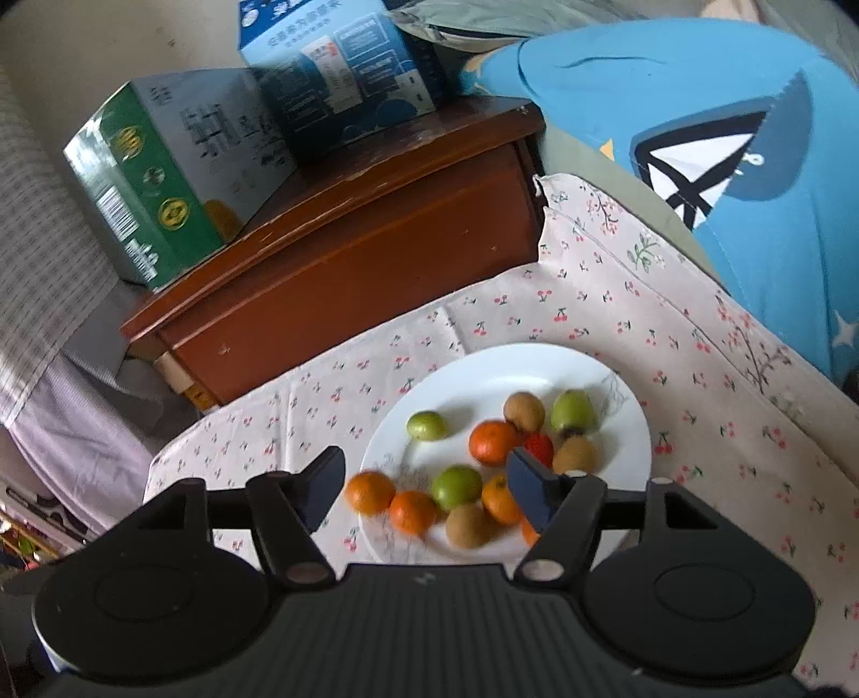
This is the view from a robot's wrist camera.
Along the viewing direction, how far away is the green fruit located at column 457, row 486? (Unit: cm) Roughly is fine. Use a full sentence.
In this image, the depth of the green fruit located at column 457, row 486 is roughly 24 centimetres.

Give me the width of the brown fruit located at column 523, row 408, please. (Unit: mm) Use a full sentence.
The brown fruit located at column 523, row 408 measures 30 millimetres across.

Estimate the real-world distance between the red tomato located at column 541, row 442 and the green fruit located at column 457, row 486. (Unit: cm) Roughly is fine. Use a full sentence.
Between the red tomato located at column 541, row 442 and the green fruit located at column 457, row 486, the distance is 6 centimetres.

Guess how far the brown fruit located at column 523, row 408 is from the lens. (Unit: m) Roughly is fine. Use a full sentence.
The brown fruit located at column 523, row 408 is at a depth of 0.26 metres.

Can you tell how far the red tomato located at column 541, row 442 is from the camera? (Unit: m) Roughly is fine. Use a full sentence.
From the viewpoint of this photo, the red tomato located at column 541, row 442 is 0.24 metres away.

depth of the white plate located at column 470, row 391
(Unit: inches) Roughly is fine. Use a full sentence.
The white plate located at column 470, row 391 has a depth from the camera of 13 inches.

